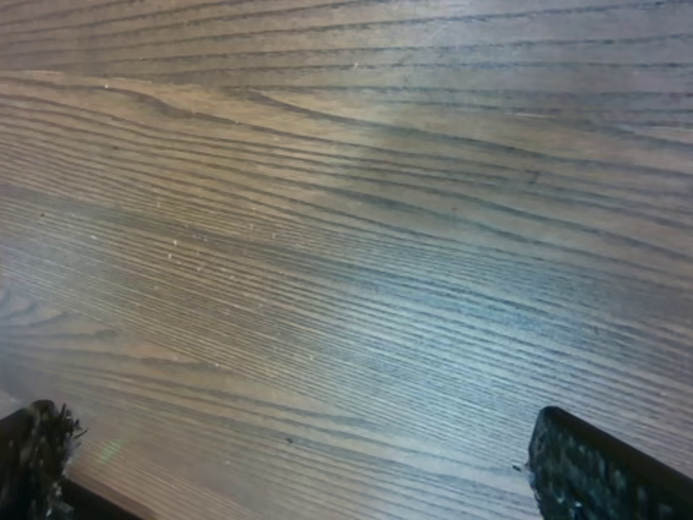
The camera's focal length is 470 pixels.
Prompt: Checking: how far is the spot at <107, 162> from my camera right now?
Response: The camera is 24.9 centimetres from the spot at <107, 162>.

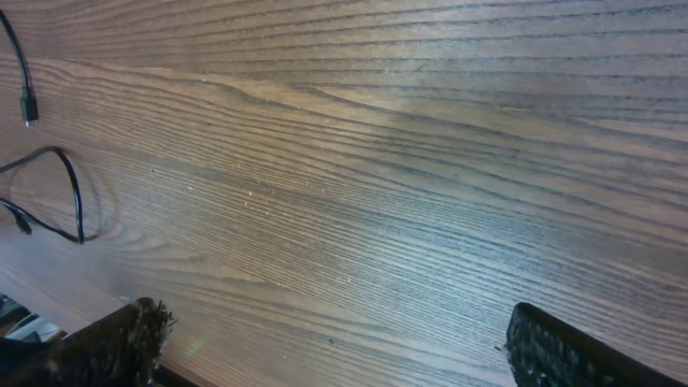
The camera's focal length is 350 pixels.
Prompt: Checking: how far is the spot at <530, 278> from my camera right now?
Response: The camera is 19.5 centimetres from the spot at <530, 278>.

